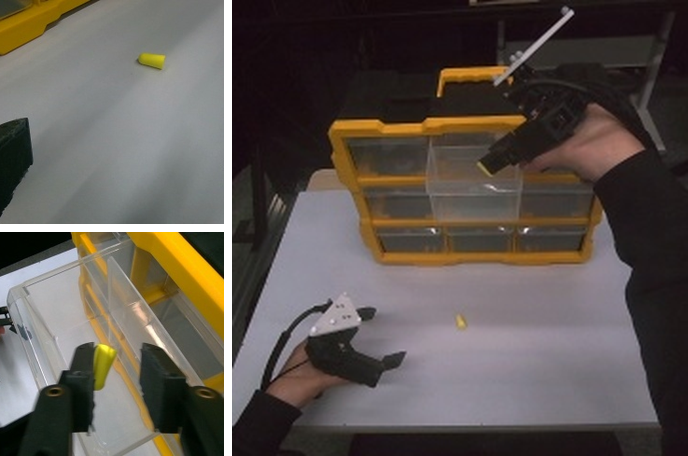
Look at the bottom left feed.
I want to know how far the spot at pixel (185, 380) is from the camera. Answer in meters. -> 0.080
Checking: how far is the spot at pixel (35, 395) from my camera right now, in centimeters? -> 38.8
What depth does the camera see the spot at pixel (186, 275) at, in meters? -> 0.116
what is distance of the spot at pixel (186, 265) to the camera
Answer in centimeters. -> 11.4
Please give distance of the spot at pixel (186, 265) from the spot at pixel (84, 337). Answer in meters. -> 0.344
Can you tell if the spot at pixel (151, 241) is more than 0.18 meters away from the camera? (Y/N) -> N
